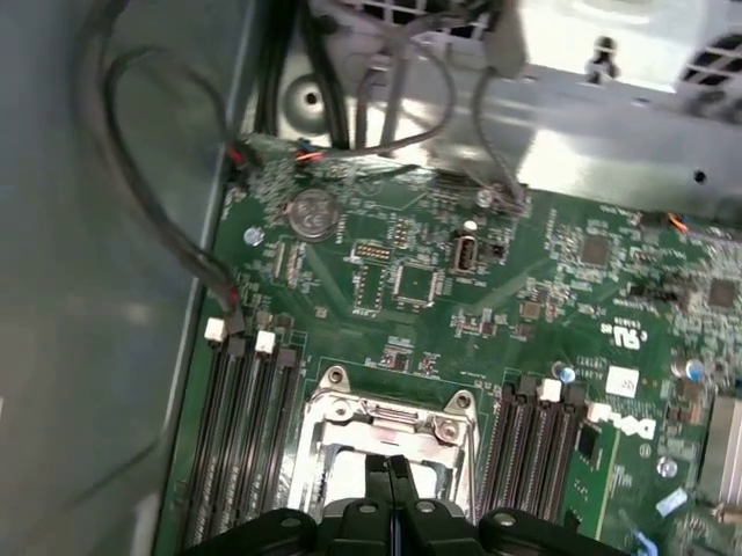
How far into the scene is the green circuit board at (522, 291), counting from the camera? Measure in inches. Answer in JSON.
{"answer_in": 7.8}

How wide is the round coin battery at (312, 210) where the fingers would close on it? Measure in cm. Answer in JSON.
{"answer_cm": 2.2}

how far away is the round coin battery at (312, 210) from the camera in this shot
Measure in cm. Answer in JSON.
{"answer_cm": 19.2}

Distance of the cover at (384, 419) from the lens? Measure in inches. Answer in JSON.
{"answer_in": 7.5}

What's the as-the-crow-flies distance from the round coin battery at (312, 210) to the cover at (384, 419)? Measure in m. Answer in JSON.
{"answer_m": 0.093}

